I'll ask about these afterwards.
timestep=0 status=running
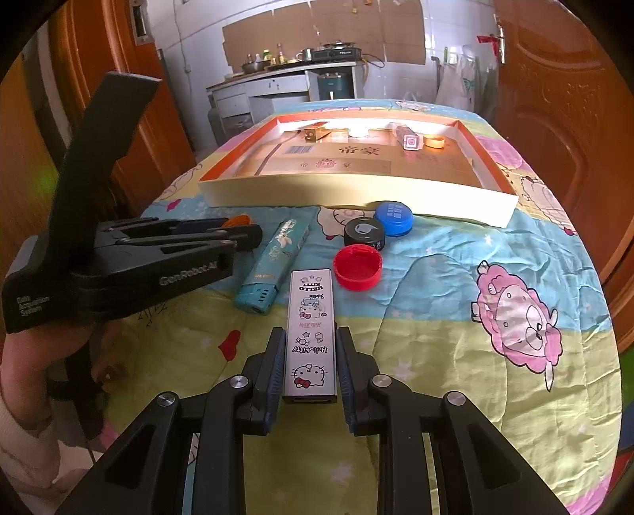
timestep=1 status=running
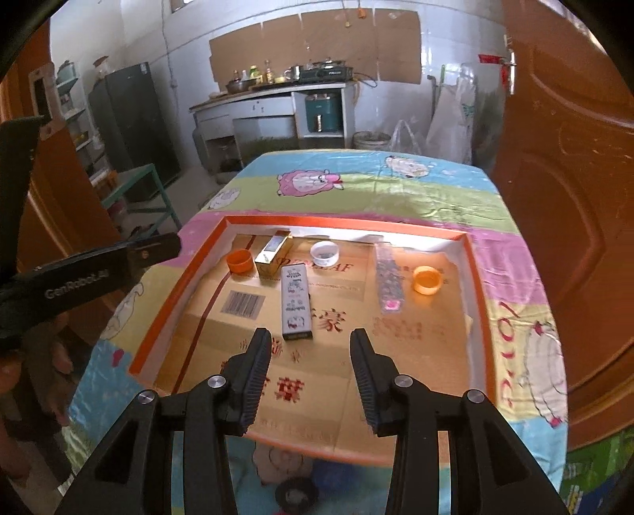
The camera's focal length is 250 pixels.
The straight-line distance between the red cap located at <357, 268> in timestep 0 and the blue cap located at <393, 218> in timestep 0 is 0.050 m.
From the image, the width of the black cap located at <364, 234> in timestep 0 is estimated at 0.029 m.
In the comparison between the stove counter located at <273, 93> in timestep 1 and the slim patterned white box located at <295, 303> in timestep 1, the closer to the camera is the slim patterned white box.
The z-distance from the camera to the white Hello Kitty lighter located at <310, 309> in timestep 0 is 0.130 m.
